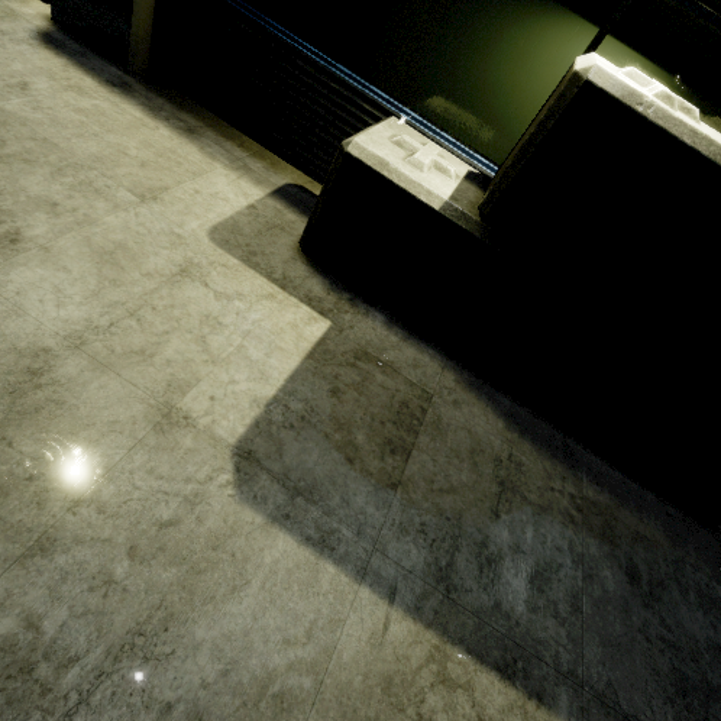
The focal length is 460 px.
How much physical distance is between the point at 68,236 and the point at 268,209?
1.59 meters

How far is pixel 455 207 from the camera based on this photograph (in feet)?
10.1

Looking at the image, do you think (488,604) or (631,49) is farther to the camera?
(631,49)

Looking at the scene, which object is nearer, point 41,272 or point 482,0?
point 41,272

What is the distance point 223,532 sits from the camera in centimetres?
209

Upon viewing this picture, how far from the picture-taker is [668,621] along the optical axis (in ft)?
9.62

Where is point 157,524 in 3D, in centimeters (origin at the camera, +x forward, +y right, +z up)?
(198, -88, -71)

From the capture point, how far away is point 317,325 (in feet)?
10.6

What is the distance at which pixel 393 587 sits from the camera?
229 centimetres

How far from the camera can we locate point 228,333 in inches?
111

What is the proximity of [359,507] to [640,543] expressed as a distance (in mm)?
2132

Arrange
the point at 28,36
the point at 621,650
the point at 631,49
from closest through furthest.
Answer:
the point at 621,650
the point at 631,49
the point at 28,36

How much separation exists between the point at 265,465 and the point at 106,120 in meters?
3.22

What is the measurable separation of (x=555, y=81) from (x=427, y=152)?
1.19 meters

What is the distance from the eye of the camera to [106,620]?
1.71 metres

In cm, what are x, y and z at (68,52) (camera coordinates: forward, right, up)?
(408, -266, 281)

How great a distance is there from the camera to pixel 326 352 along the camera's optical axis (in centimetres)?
310

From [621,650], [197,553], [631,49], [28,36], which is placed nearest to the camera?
[197,553]

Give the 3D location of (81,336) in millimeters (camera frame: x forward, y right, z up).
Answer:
(2379, -1465, 127)

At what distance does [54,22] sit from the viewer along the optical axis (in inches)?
170

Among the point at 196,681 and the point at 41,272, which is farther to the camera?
the point at 41,272

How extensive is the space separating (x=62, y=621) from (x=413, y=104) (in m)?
4.19

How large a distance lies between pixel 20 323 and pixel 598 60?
11.3 ft
